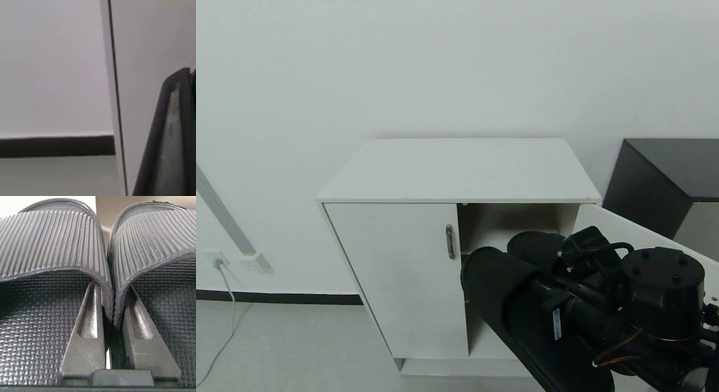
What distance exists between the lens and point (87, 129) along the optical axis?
102.3cm

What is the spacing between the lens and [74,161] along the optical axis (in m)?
1.067

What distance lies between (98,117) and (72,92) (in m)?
0.097

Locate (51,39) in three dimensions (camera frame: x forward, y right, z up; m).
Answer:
(0.845, -0.087, 0.116)

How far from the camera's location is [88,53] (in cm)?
86.5

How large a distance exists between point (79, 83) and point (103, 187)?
26.6 centimetres

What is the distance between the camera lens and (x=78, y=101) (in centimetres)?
95.9

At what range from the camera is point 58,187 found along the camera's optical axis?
1015 mm

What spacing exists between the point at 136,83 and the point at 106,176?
0.528 metres

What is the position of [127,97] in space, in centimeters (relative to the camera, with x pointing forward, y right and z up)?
(56.0, 4.1, 0.1)

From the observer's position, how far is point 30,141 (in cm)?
104.7

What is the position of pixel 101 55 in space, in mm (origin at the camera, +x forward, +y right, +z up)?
(865, 9, 87)

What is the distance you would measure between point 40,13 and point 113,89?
0.325 m

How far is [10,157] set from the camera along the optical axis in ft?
3.564

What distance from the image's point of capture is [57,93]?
946 mm

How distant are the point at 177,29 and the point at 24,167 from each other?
0.695 m

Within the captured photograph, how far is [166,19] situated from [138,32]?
1.41 inches

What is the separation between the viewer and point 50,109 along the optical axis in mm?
981
